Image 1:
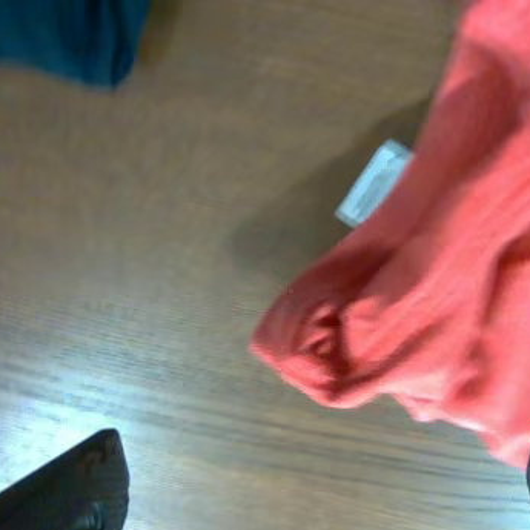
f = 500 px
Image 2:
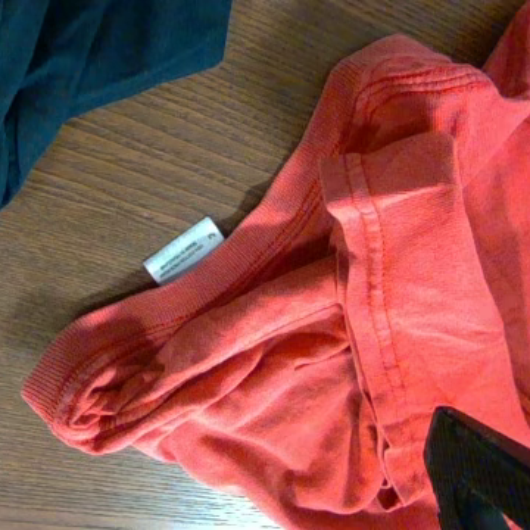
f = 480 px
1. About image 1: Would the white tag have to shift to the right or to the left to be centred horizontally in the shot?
left
